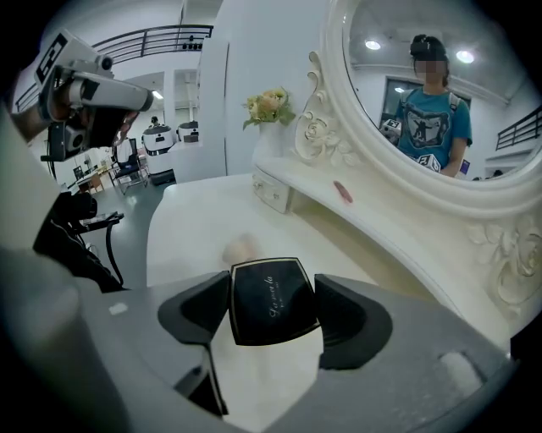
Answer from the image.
Point (173, 243) lies at roughly 20.1 cm from the camera.
Of point (278, 223) and point (188, 128), the one farther from the camera is point (188, 128).
Seen from the camera, of point (220, 245) and the small closed white drawer at (273, 193) the further one is the small closed white drawer at (273, 193).
A straight line from the small closed white drawer at (273, 193) to point (186, 106) would be 499.9 cm long.
The range from the camera to point (257, 289) is 9.8 cm.
Point (186, 106) appears at a camera distance of 291.7 cm.
Measured from the camera, point (157, 253) is 17.6 cm away.
